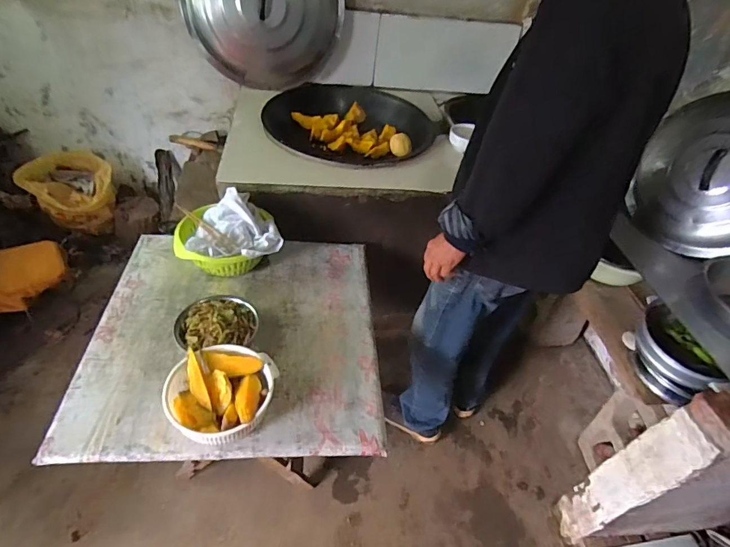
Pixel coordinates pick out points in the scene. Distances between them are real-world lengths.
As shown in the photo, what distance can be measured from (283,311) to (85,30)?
134.6 centimetres

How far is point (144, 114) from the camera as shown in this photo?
6.012 feet

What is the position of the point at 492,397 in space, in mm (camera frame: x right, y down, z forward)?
(457, 446, 1606)

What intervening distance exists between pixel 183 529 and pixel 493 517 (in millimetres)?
885

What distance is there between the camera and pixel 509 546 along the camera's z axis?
127.9 centimetres

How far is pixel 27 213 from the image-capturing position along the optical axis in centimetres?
182.0

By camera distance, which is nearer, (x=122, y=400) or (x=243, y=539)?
(x=122, y=400)

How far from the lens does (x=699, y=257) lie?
1.150 meters

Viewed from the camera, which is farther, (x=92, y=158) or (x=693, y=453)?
(x=92, y=158)

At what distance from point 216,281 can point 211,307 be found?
5.21 inches

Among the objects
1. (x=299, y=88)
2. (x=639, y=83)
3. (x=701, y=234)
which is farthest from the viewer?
(x=299, y=88)

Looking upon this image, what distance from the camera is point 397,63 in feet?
6.069

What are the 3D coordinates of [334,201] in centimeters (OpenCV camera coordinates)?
(-8.9, -21.0, 130.0)

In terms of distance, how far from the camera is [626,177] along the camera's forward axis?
36.78 inches

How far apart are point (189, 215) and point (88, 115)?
40.57 inches

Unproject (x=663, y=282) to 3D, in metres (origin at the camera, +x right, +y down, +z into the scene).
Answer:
(0.852, 0.027, 1.275)

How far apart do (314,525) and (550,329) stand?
3.751 feet

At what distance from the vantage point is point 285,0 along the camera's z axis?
5.081ft

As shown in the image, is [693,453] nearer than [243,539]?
Yes

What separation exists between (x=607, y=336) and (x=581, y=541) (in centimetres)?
56.2

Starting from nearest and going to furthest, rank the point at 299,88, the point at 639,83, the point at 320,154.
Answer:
the point at 639,83 → the point at 320,154 → the point at 299,88

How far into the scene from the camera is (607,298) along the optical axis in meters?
1.365

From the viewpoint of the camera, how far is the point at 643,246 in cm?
130.4
